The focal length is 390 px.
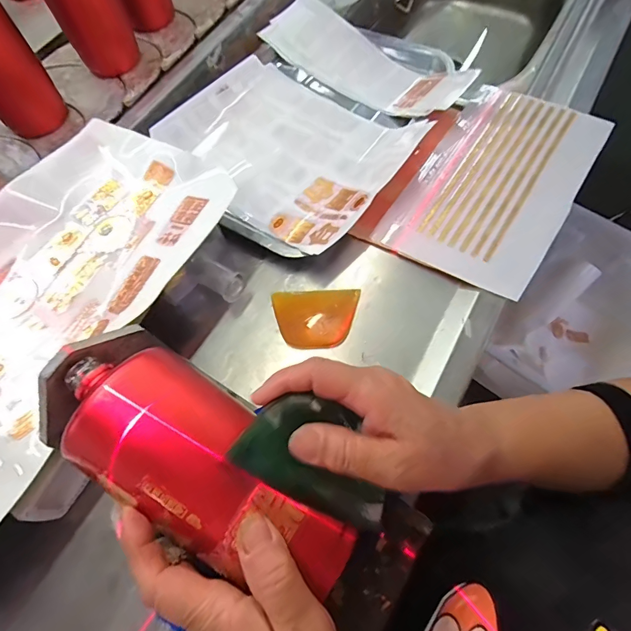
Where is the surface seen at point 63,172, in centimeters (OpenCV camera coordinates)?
(-26.5, -15.1, 40.8)

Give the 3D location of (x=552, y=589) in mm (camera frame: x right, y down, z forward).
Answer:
(121, 139, 197)

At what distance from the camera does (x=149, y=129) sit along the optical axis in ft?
1.533

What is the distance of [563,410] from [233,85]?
1.741 feet

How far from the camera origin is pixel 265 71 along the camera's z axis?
53.7 centimetres

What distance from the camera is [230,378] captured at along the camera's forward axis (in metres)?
0.364

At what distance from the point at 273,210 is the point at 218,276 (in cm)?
11.8

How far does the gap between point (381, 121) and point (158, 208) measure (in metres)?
0.295

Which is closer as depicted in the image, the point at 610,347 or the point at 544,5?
the point at 544,5

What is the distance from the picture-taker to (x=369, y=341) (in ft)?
1.204

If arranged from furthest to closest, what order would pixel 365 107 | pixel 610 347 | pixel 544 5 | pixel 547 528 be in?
pixel 610 347 → pixel 544 5 → pixel 365 107 → pixel 547 528

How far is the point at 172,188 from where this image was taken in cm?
39.8

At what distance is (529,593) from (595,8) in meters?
0.751

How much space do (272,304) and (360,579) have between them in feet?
0.786

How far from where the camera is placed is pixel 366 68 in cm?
51.3

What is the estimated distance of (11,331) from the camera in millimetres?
345

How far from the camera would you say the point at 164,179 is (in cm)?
40.2

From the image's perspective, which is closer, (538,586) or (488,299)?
(538,586)

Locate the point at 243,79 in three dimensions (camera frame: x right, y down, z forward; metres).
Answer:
(-0.097, -0.320, 0.525)

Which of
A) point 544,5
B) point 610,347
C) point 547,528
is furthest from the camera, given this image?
point 610,347

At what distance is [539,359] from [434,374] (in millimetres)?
863

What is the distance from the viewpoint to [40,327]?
0.348 metres

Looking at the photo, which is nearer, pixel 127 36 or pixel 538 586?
pixel 538 586
